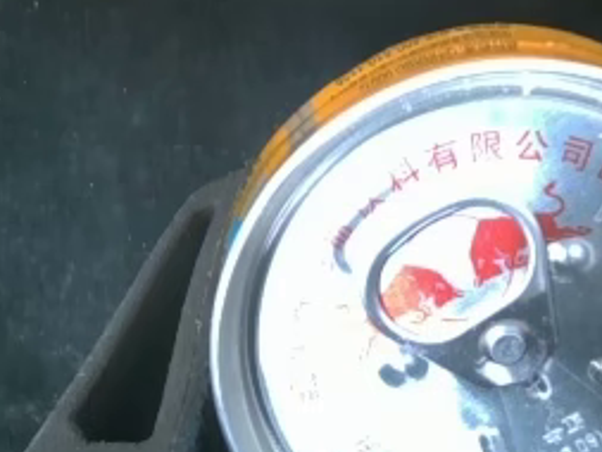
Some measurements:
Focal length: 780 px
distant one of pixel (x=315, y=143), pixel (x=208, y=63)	pixel (x=208, y=63)
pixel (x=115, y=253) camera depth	16.7 centimeters
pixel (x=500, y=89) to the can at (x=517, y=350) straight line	2.9 centimeters
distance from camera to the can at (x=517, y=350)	8.3 centimeters
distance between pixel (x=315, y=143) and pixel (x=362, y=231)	1.1 centimeters
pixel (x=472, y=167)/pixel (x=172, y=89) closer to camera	pixel (x=472, y=167)
